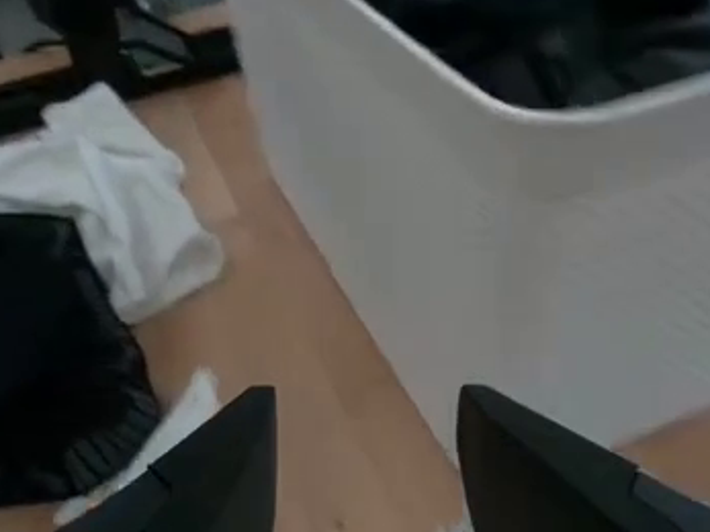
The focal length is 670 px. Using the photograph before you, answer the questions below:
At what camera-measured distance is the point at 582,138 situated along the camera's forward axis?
0.170 m

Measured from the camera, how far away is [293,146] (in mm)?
421

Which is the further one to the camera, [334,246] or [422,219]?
[334,246]

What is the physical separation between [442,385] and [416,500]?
6.8 cm

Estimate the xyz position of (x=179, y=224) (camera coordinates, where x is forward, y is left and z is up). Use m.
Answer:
(0.472, 0.127, 0.030)

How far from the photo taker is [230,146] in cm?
59.4

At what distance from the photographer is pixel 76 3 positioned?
578 mm

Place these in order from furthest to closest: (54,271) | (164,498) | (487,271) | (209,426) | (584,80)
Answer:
1. (54,271)
2. (584,80)
3. (487,271)
4. (209,426)
5. (164,498)

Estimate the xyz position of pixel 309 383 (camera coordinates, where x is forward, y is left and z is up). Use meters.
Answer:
(0.388, 0.027, -0.069)

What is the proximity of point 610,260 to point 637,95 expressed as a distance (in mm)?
124

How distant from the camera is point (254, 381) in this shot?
39.1 cm

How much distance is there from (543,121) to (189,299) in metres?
0.330

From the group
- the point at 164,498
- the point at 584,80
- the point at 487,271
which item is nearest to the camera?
the point at 164,498

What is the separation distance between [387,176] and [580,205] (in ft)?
0.314

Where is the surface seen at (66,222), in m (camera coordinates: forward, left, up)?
(0.441, 0.196, 0.030)

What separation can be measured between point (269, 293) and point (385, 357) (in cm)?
10.2

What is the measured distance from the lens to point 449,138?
20.3 cm

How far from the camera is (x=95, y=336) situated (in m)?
0.379

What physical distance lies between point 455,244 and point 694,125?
79 millimetres

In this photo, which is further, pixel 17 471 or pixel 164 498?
pixel 17 471

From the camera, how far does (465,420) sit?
10.3 cm

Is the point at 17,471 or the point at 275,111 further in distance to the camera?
the point at 275,111

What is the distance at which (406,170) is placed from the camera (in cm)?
24.9
